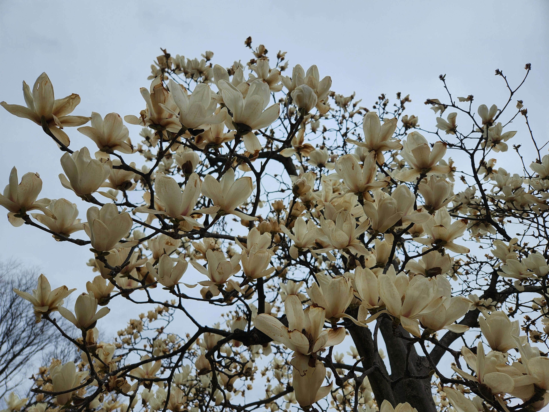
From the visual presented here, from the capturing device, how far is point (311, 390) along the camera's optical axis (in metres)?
0.53

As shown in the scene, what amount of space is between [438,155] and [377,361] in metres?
0.60

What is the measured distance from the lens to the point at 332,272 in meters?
2.52

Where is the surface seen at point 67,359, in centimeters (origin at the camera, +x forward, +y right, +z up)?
(684, -454, -337)

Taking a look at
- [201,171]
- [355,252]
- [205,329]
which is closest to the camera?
[355,252]

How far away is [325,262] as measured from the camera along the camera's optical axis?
2.76 metres

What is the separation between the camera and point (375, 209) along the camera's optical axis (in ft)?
2.52

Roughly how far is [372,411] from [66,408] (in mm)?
1295

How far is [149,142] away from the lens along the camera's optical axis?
265 centimetres

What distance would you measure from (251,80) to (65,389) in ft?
3.72

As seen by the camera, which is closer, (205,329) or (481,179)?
(205,329)

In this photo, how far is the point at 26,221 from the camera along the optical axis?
2.48 ft

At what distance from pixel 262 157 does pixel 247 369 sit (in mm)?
1891

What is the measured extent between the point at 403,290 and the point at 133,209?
0.75m

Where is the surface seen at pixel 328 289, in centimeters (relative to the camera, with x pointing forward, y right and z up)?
(59, 10, -16)

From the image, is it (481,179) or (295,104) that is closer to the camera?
(295,104)

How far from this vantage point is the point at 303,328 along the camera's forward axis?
531 mm

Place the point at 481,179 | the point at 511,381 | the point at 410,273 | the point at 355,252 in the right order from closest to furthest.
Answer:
the point at 511,381 → the point at 355,252 → the point at 410,273 → the point at 481,179

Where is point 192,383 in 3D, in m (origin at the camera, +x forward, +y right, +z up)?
(3.03, -0.79, -1.73)

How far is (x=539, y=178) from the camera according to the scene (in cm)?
181

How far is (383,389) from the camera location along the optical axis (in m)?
1.26

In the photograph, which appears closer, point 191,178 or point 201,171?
point 191,178

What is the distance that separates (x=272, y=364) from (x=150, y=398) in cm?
172
